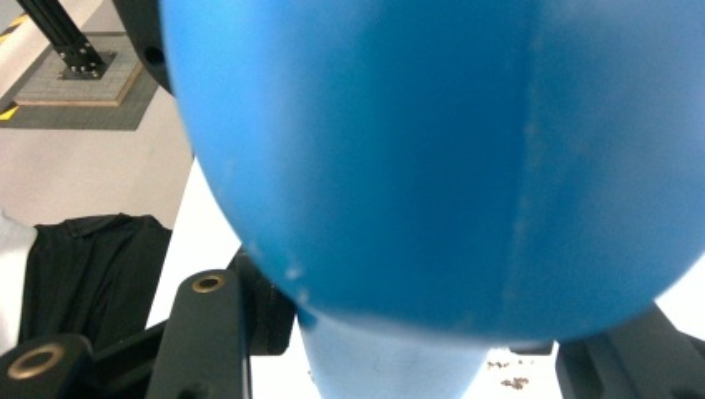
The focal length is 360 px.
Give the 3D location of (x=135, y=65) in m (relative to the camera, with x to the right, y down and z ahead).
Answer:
(-0.888, -0.548, 1.472)

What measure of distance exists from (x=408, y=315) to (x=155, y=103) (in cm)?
157.9

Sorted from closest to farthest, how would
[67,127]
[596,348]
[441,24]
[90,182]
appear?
[441,24] → [596,348] → [90,182] → [67,127]

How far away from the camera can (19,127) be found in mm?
1344

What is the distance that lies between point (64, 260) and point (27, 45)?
1672mm

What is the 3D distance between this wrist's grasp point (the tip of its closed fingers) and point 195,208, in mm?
228

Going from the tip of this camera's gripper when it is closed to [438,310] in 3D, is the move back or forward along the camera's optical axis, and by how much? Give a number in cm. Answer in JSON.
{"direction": "back", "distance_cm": 5.7}

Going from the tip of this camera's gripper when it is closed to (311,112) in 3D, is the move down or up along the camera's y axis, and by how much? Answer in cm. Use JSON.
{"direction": "up", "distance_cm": 1.7}

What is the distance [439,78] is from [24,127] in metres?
1.815

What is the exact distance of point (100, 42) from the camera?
1580 millimetres

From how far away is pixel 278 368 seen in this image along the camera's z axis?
0.226 m

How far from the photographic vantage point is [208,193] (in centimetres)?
30.3

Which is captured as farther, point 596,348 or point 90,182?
point 90,182

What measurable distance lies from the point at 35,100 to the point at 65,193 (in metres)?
0.504

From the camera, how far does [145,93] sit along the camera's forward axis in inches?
55.86

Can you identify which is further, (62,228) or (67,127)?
(67,127)

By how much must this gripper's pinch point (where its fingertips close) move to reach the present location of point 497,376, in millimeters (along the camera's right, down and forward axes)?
(79, 101, 105)

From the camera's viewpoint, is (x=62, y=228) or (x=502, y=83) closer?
(x=502, y=83)

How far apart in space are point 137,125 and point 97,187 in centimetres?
27.8

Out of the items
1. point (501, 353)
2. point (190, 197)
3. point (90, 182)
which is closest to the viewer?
point (501, 353)

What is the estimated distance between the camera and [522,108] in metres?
0.040

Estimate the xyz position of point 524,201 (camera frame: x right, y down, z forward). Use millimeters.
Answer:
(22, 0, 45)

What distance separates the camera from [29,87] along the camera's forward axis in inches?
56.12

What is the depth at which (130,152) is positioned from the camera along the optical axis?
4.102 feet

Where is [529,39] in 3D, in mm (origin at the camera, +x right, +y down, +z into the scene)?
(18, -16, 37)

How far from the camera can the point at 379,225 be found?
48 mm

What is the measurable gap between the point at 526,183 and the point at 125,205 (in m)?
1.310
